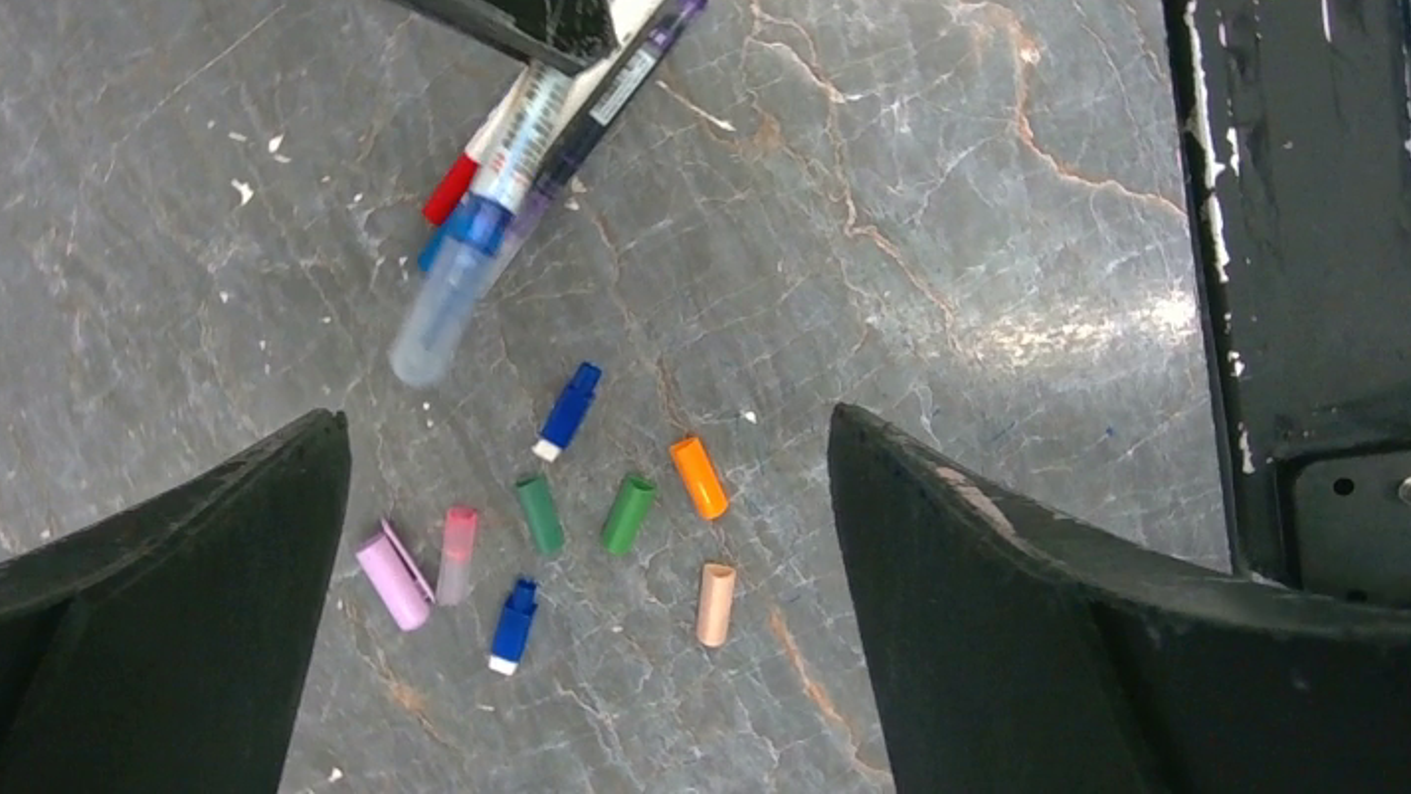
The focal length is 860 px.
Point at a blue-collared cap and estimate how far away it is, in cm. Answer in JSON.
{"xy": [523, 600], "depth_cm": 35.1}
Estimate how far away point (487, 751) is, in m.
0.374
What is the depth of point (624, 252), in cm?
33.0
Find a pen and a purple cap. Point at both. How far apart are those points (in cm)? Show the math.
Pen: pixel (586, 131), depth ≈ 31.8 cm
Purple cap: pixel (388, 565), depth ≈ 34.9 cm
Offset across the image ≈ 18.8 cm
Depth offset = 34.9 − 31.8 = 3.1 cm
Total distance = √(offset across the image² + depth offset²) = √(18.8² + 3.1²) = 19.1 cm
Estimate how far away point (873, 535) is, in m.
0.124
